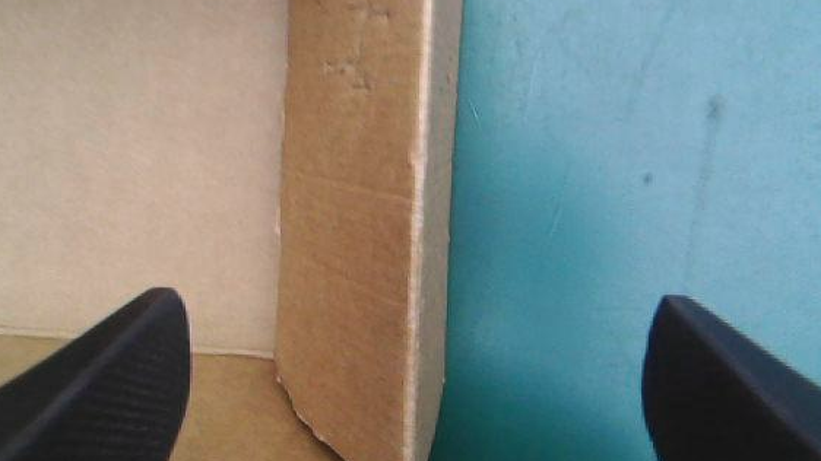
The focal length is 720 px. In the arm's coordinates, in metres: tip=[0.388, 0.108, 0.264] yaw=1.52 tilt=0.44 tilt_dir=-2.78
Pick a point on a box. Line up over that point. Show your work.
Box: pixel (202, 37)
Spot straight below the gripper: (490, 247)
Error right in the image ≈ -0.126 m
Error up in the image ≈ 0.088 m
Image right, in the arm's axes = (cos(yaw), sin(yaw)) = (cos(1.52), sin(1.52)) = (0.051, 0.999)
Image up, in the arm's axes = (-sin(yaw), cos(yaw)) = (-0.999, 0.051)
Move = error right × image right + error up × image up = -0.126 × (0.051, 0.999) + 0.088 × (-0.999, 0.051) = (-0.094, -0.121) m
New position = tip + move = (0.388, 0.108) + (-0.094, -0.121) = (0.294, -0.013) m
Length of the move = √((-0.094)² + (-0.121)²) = 0.153 m
Lined up before moving (within 0.02 m)? 0.153 ≥ 0.02, so no
